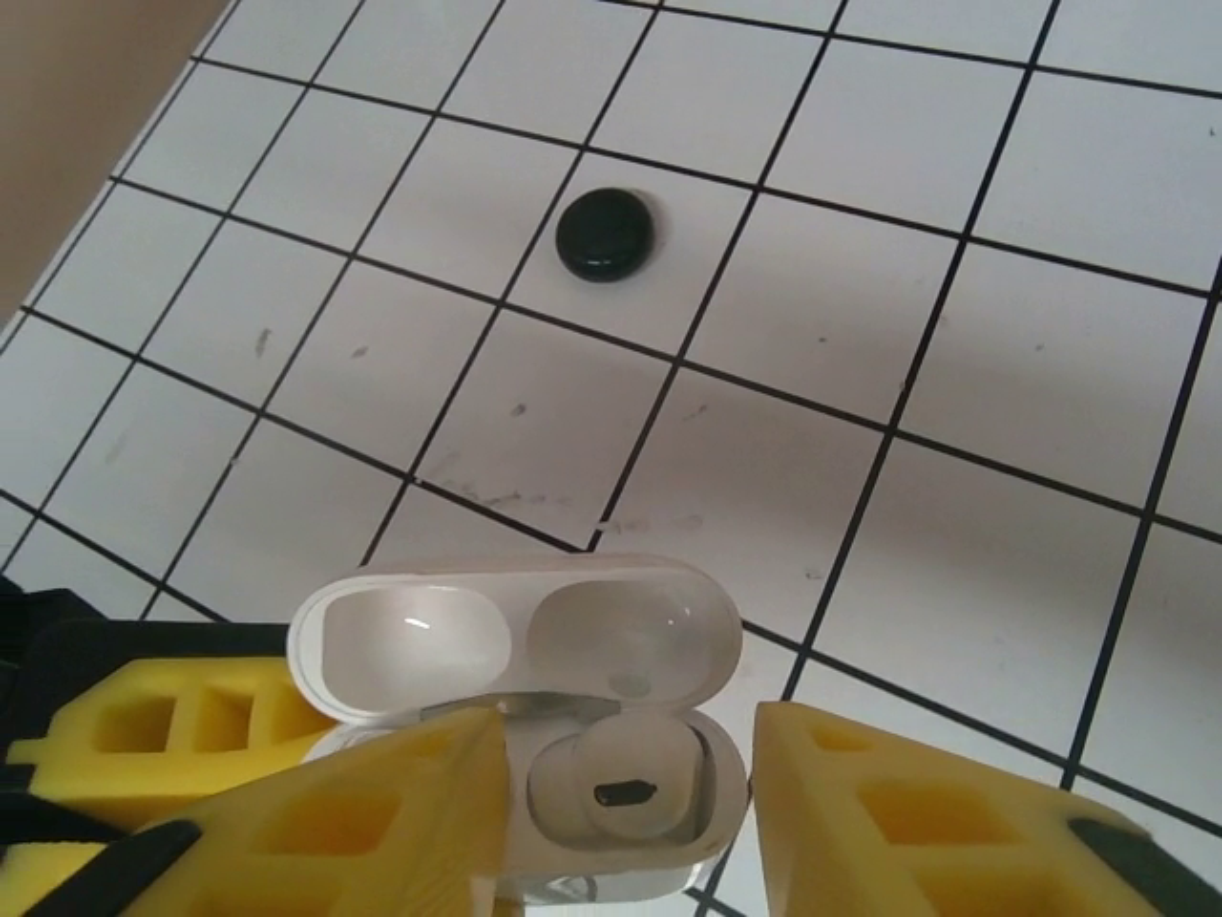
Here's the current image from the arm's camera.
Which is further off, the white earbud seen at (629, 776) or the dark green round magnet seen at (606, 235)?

The dark green round magnet.

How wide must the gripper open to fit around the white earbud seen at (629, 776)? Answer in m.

About 0.015 metres.

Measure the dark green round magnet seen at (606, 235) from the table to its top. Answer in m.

About 0.017 metres.

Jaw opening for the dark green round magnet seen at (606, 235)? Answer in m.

About 0.047 metres.

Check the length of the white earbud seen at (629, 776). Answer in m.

About 0.022 metres.

